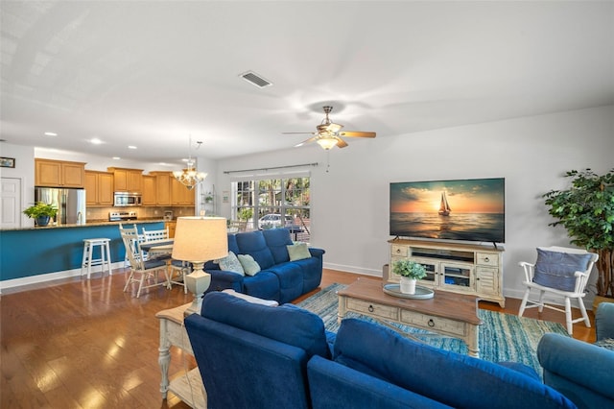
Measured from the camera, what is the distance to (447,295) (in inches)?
104

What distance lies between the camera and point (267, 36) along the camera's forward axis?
2.07 m

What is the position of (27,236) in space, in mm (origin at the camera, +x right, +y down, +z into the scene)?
(-4752, 546, 4512)

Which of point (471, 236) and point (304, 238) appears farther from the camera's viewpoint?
point (304, 238)

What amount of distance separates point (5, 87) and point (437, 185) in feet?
18.6

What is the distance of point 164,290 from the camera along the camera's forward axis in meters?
4.31

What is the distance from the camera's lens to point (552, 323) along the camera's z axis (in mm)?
3100

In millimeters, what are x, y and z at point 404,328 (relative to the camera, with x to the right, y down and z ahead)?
(1112, 1418, 3031)

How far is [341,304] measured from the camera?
2789mm

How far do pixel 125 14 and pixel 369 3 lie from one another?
1680 mm

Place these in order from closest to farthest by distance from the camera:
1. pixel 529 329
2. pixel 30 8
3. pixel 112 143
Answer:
1. pixel 30 8
2. pixel 529 329
3. pixel 112 143

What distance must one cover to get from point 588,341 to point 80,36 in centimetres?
539

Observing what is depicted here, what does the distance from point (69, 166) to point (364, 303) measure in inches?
308

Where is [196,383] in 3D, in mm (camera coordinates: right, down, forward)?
(-785, 1267, 1881)

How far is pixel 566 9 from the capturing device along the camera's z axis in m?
1.81

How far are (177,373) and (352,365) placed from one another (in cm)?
178

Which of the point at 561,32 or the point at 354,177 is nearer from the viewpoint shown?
the point at 561,32

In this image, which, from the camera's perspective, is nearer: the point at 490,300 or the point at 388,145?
the point at 490,300

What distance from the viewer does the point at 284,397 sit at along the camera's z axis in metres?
1.11

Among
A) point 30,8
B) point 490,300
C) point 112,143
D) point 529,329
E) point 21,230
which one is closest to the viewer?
point 30,8

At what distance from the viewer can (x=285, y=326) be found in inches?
45.2

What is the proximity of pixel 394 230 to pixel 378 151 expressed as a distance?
1.59m

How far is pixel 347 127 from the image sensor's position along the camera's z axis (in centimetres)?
446
